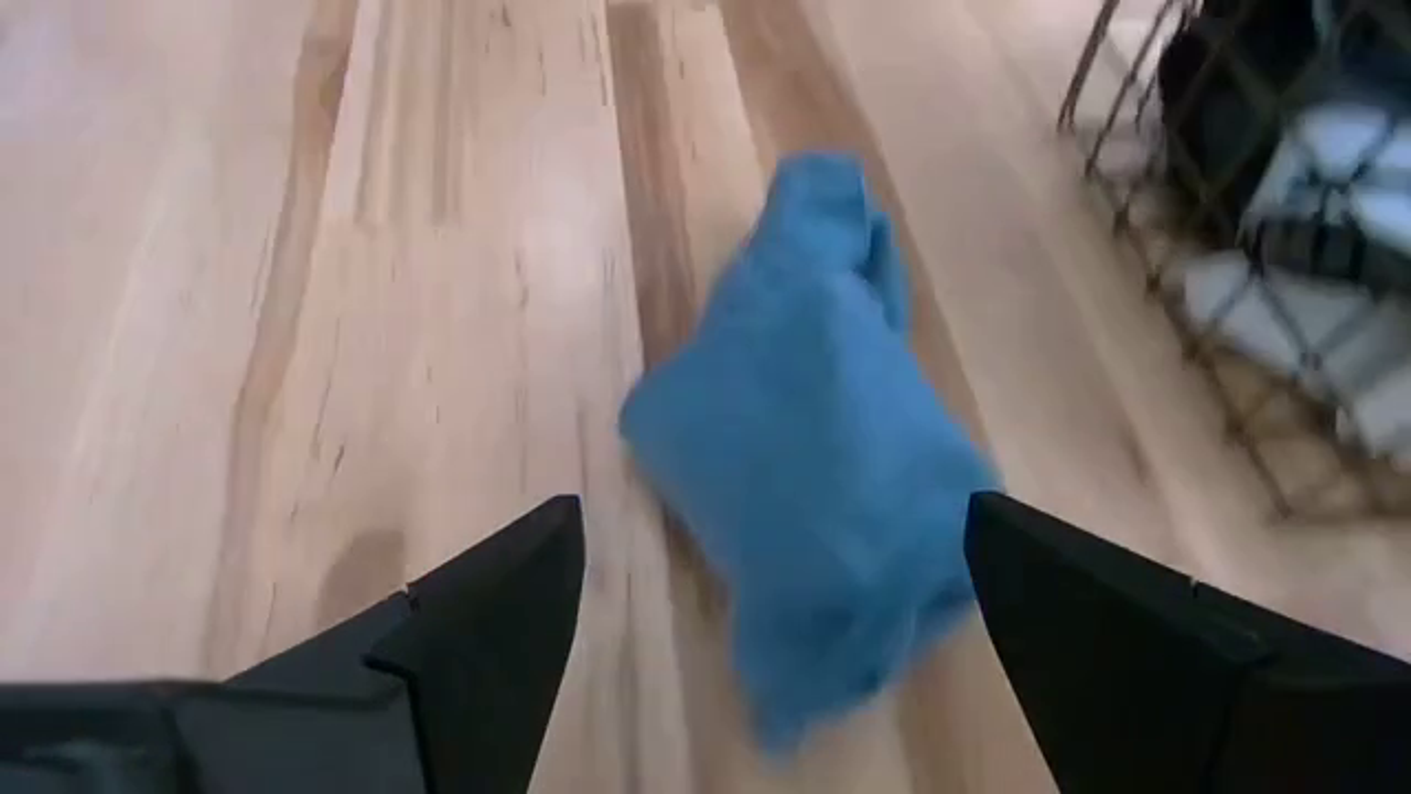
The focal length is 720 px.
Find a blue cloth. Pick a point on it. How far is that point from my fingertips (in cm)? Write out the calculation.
Where the fingertips would meet: at (789, 517), depth ≈ 10.9 cm
Blue cloth: at (812, 453), depth ≈ 13.4 cm
Forward = object depth - fingertip depth = 13.4 - 10.9 = 2.5 cm
Right of the fingertips ≈ 0.7 cm
Down from the fingertips ≈ -0.8 cm
Total distance = sqrt(forward^2 + right^2 + down^2) = sqrt(2.5^2 + 0.7^2 + (-0.8)^2) = 2.7 cm
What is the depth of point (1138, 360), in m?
0.210
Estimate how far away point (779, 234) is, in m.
0.175
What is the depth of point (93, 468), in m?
0.160
